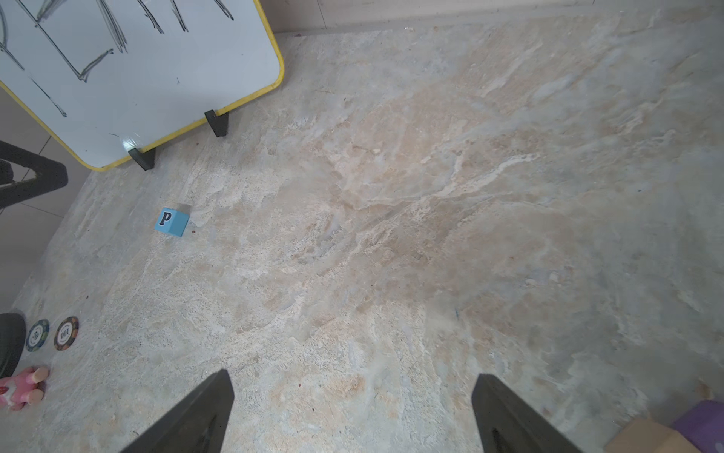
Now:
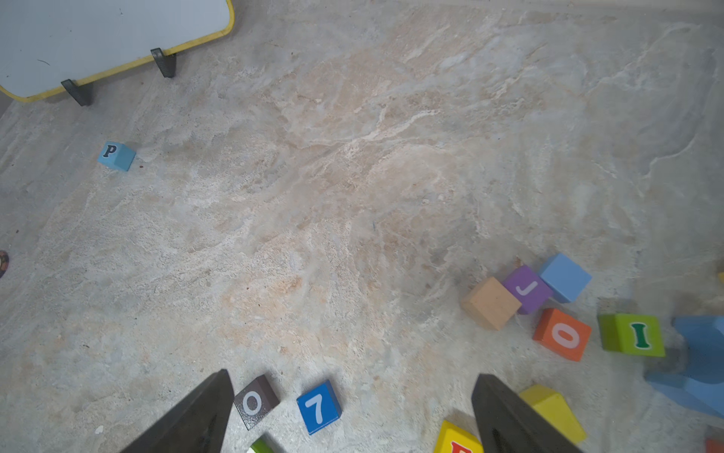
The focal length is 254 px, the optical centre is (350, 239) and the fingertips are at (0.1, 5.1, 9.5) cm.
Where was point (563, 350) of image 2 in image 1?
out of view
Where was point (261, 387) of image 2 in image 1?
out of view
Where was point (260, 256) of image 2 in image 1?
[314, 344]
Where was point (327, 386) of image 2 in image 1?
out of view
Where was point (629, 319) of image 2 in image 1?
out of view
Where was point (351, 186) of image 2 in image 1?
[422, 258]
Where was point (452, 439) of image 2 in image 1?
out of view
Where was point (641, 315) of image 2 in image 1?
out of view
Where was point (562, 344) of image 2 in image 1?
out of view
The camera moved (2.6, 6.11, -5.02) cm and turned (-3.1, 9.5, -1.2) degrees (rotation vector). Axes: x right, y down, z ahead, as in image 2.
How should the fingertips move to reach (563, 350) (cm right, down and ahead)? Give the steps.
In image 1: out of view, so can't triangulate
Depth ≈ 20.7 cm
Right of the camera ≈ 17.5 cm
Down from the camera ≈ 8.4 cm
From the fingertips = (right, down, depth) − fingertips = (17.5, 8.4, 20.7) − (0.1, 5.1, 9.5) = (17.4, 3.3, 11.2) cm
Between the fingers? no
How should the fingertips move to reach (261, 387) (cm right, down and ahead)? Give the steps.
In image 1: out of view, so can't triangulate
Depth ≈ 23.7 cm
Right of the camera ≈ -8.2 cm
Down from the camera ≈ 12.9 cm
From the fingertips = (right, down, depth) − fingertips = (-8.2, 12.9, 23.7) − (0.1, 5.1, 9.5) = (-8.3, 7.8, 14.2) cm
Between the fingers? no
